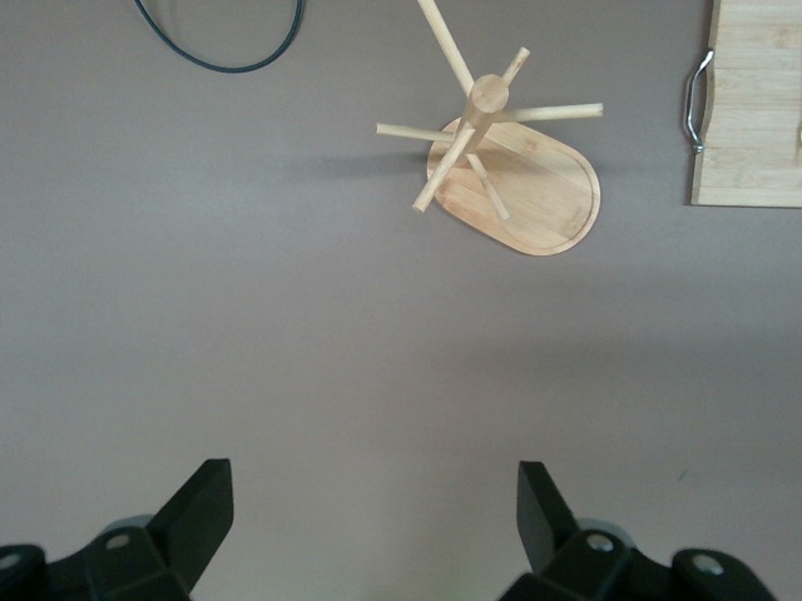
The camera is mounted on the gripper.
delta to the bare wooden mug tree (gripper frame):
6.4 cm right, 18.5 cm up, 16.4 cm forward
